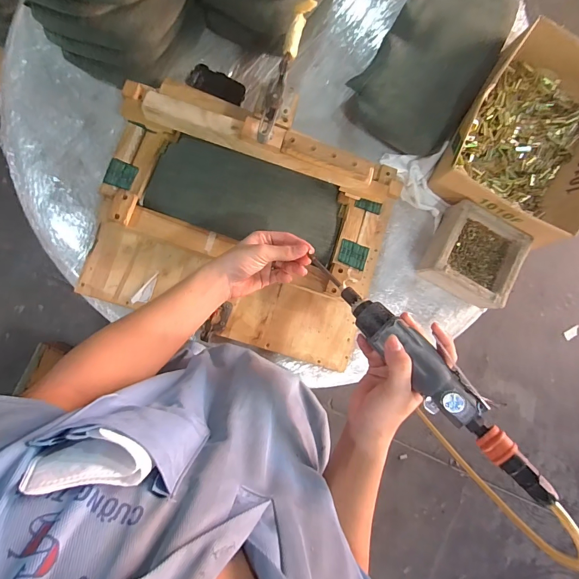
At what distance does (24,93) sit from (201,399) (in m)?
0.724

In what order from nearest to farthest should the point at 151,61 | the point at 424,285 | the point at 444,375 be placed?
the point at 444,375 → the point at 151,61 → the point at 424,285

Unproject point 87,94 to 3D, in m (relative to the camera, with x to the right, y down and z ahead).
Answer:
(-0.401, -0.387, 0.697)

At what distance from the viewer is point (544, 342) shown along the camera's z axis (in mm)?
1671

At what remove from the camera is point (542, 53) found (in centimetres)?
79.0

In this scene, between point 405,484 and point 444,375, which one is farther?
point 405,484

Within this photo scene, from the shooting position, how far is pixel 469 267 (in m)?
0.755

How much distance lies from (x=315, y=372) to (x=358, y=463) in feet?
1.055

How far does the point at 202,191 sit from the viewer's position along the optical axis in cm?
63.7

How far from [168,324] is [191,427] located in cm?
17.8

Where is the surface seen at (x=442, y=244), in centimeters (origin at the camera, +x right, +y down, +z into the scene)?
(31.0, -9.2, 71.4)

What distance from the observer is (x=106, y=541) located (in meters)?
0.181

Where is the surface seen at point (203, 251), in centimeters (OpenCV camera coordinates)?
(-15.7, -7.0, 64.5)

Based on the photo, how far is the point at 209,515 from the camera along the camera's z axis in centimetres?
21.1

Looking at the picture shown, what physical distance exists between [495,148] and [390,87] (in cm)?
28.6

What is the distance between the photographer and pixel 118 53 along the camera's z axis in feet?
1.953

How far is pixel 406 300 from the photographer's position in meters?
0.753

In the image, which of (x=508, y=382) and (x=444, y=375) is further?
(x=508, y=382)

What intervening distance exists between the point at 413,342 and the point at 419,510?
151.0 centimetres

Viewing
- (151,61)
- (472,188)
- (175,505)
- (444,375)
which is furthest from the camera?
(472,188)

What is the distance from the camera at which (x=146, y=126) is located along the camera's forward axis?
0.633 metres

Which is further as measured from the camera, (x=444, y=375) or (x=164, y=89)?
(x=164, y=89)

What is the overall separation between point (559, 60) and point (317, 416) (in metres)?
0.929
